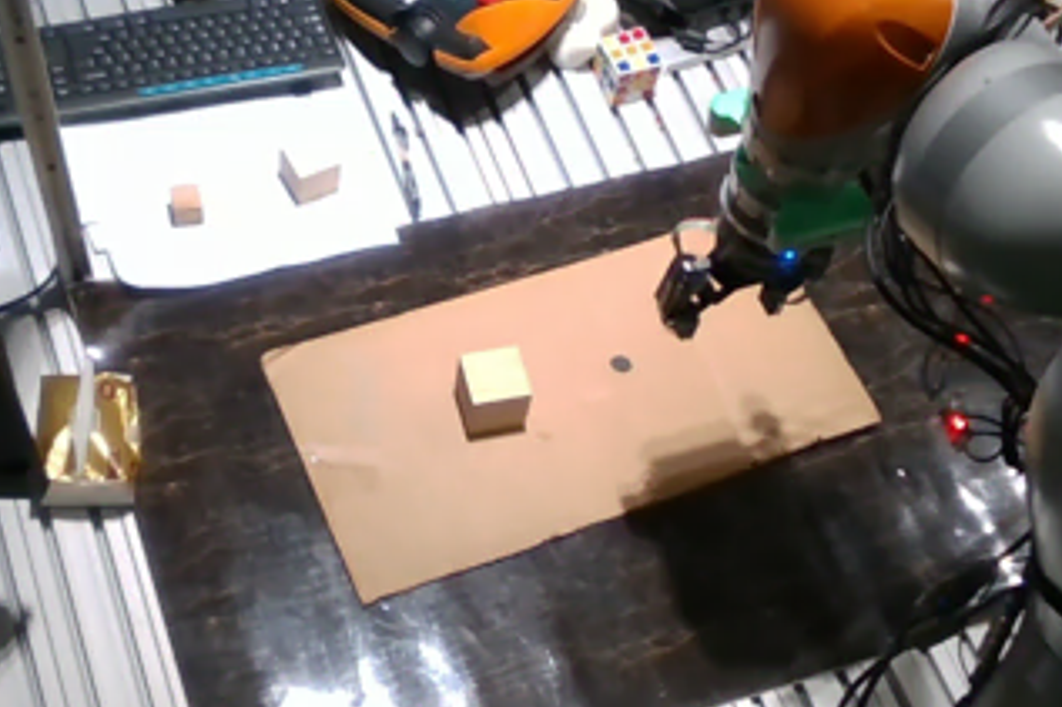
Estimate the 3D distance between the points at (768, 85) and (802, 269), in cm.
29.4
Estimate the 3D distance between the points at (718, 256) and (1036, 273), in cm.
42.0
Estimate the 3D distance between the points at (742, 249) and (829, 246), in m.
0.101
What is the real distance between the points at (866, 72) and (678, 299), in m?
0.314
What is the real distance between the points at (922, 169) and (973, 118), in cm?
4.0
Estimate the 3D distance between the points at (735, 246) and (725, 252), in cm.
1.8
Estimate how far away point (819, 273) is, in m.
1.301
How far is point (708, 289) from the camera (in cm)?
127.1
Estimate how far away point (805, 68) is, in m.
0.990
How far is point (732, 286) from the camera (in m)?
1.259
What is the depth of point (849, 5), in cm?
94.7
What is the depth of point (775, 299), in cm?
134.1
